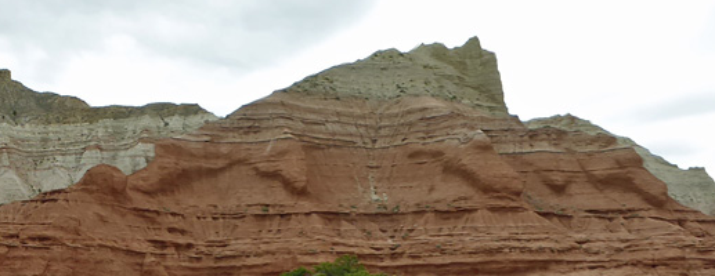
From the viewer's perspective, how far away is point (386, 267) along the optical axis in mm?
45246

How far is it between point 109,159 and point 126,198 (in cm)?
547

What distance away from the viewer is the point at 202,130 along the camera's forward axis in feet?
181

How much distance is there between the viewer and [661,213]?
50.8 m

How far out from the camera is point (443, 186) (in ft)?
168

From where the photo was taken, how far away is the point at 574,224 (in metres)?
49.9

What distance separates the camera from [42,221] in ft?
143

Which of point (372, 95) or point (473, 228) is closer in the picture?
point (473, 228)

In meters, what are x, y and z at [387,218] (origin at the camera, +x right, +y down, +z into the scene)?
(1.89, 5.04, 50.06)

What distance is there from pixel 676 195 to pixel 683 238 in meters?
10.4

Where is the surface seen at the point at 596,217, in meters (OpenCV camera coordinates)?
(14.90, 4.97, 50.31)

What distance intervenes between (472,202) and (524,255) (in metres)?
5.71

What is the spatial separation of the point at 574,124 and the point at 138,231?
33.9m

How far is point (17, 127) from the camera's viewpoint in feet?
185

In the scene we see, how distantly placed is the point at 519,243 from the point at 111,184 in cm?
2395

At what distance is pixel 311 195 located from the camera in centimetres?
5112

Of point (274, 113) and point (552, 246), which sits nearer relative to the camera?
point (552, 246)

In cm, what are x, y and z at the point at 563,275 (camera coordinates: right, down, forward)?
(1127, 754, 4402)

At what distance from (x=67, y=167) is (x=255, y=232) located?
1438cm

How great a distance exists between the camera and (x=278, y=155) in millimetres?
52399
